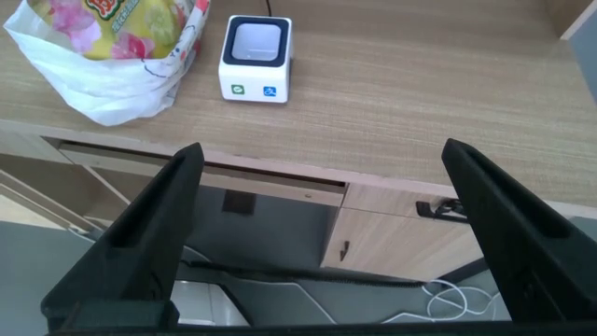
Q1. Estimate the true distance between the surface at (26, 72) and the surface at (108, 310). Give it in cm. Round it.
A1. 55 centimetres

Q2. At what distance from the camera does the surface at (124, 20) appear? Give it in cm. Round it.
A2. 40 centimetres

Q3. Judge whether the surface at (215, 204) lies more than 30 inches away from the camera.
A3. Yes

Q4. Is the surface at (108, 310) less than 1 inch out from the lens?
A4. No

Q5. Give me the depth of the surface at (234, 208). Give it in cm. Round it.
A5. 110 centimetres

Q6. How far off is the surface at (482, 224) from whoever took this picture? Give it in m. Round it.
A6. 0.10 metres

